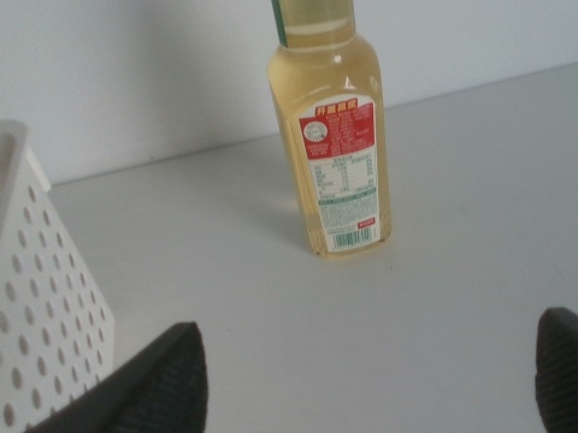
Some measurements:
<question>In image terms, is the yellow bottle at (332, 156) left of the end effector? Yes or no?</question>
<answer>Yes</answer>
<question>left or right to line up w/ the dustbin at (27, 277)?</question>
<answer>left</answer>
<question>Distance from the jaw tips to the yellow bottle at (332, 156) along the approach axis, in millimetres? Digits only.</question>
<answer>192</answer>
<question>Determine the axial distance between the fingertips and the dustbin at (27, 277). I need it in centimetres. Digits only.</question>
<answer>11.0</answer>
